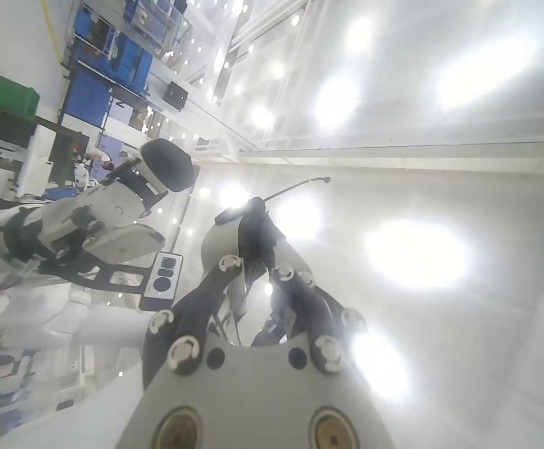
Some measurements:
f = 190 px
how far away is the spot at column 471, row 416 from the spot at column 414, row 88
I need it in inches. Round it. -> I get 112 in.
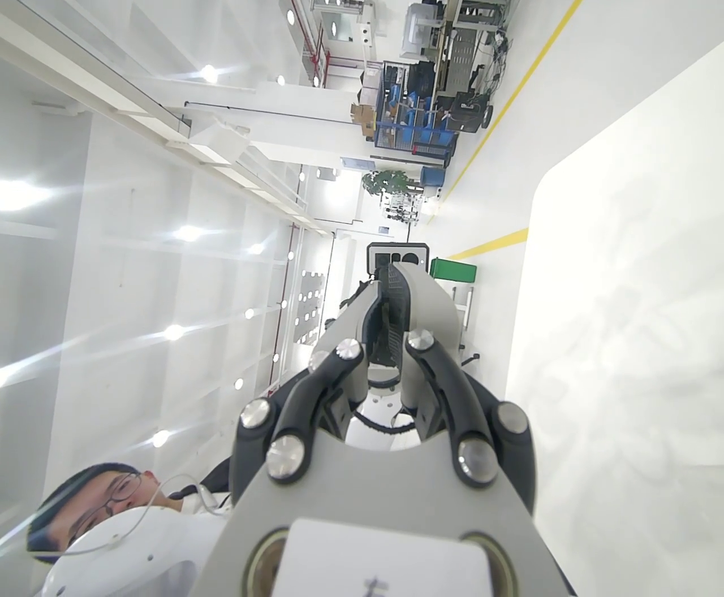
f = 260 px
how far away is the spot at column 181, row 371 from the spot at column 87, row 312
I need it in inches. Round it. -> I get 68 in.
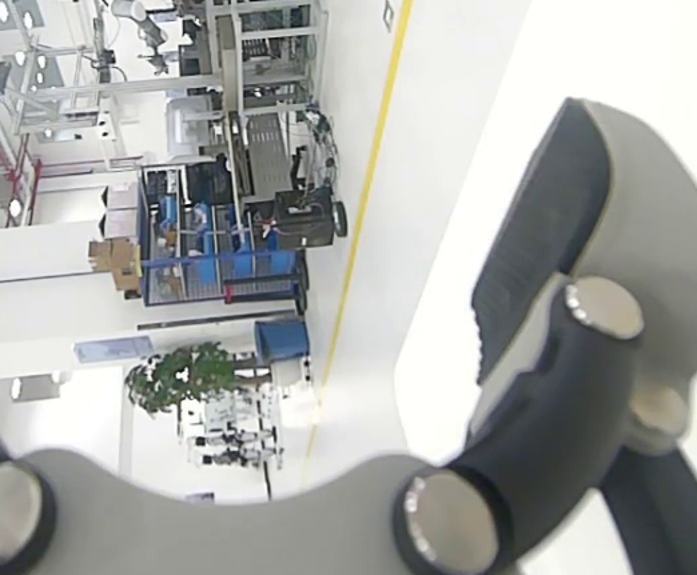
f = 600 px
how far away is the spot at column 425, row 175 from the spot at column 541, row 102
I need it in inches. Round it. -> I get 91 in.
